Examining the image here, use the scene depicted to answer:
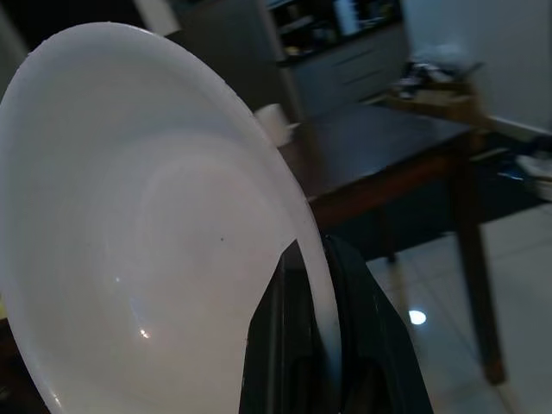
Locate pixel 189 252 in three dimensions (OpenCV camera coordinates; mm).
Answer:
(-32, 18, 129)

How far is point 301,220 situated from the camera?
68 mm

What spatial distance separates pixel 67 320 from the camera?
0.15m

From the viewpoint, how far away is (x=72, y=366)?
0.14 m

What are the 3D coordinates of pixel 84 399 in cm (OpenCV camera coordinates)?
(-7.7, 8.0, 14.1)

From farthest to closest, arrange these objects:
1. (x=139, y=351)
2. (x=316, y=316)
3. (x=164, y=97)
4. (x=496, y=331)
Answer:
(x=496, y=331) → (x=139, y=351) → (x=164, y=97) → (x=316, y=316)

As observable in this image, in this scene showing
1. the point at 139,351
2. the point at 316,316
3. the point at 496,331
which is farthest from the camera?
the point at 496,331

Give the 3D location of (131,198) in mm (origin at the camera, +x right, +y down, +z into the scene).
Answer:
(-56, -1, 136)

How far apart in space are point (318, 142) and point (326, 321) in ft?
2.70

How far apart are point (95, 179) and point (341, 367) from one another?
0.12 metres

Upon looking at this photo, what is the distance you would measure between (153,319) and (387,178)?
1.685 feet

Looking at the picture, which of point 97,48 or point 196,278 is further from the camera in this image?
point 196,278

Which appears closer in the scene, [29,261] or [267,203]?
[267,203]

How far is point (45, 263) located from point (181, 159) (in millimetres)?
81

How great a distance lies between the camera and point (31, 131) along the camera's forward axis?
11.8 centimetres

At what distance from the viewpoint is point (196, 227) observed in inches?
4.90

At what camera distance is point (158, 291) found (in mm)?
140

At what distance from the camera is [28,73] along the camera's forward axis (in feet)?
0.32

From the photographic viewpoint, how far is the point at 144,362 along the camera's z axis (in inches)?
5.58

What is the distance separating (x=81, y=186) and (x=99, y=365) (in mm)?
74

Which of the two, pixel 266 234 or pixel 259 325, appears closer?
pixel 259 325

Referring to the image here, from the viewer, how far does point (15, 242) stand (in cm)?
14.7
